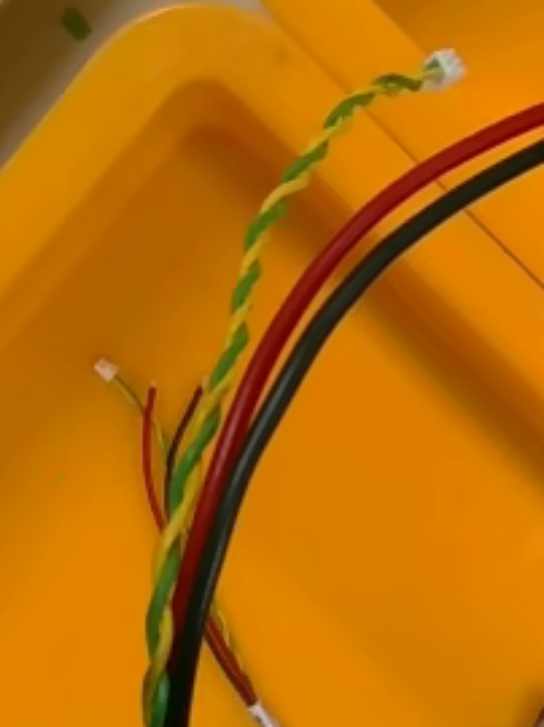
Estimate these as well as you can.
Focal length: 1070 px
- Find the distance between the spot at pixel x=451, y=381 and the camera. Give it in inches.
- The camera is 11.5 in from the spot at pixel x=451, y=381.
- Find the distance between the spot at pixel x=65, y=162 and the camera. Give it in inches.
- The camera is 8.6 in from the spot at pixel x=65, y=162.
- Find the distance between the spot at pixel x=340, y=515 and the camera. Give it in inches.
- The camera is 11.7 in from the spot at pixel x=340, y=515.
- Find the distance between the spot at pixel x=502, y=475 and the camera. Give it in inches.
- The camera is 11.7 in from the spot at pixel x=502, y=475.
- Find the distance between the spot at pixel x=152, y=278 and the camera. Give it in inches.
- The camera is 11.3 in from the spot at pixel x=152, y=278.
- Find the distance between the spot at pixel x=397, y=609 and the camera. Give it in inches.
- The camera is 11.9 in from the spot at pixel x=397, y=609.
